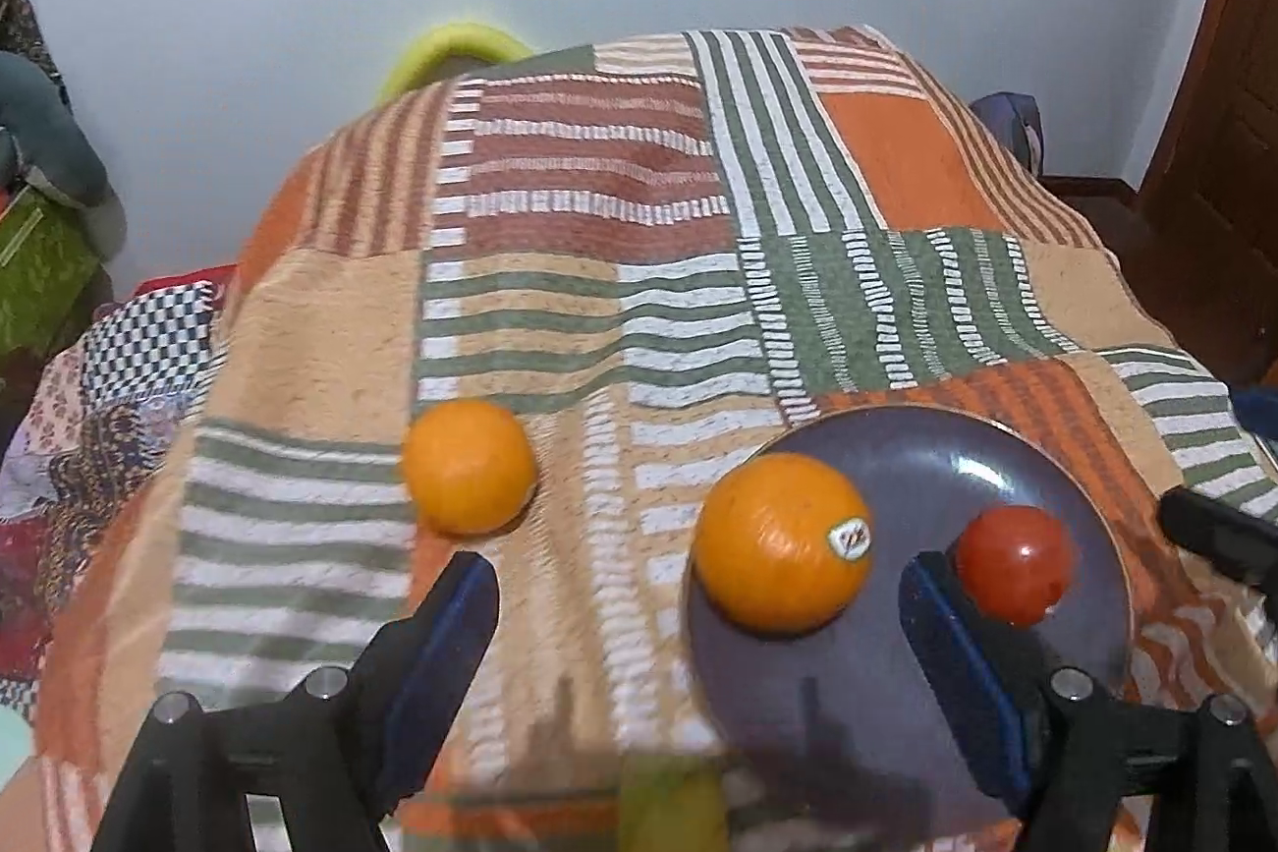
In this photo, the way the small orange at (784, 539) must go, left or right, to reach the red tomato at (1013, 552) is right.
Toward the purple plate at (833, 716), the small orange at (784, 539) needs a camera-frame move of 2.2 centimeters to the right, 7.2 centimeters down and 0.2 centimeters forward.
Along the image's vertical axis, the red tomato at (1013, 552) is displaced from the purple plate at (833, 716) in this direction: up.
